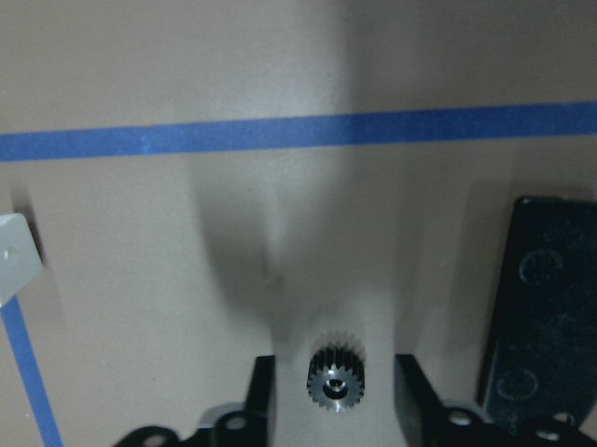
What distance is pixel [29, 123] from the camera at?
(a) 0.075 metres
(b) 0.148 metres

b

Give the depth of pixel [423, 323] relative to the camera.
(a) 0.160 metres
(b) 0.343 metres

a

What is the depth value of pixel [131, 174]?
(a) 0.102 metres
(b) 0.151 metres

b

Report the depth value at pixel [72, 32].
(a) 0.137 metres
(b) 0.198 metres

a

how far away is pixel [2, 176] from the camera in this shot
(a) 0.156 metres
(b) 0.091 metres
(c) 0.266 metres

a

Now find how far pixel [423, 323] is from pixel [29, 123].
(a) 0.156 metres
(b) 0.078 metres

a

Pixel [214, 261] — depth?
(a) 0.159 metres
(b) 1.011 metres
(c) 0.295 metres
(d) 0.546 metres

a

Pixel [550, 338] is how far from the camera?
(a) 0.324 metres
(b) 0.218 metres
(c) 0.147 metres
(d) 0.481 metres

c

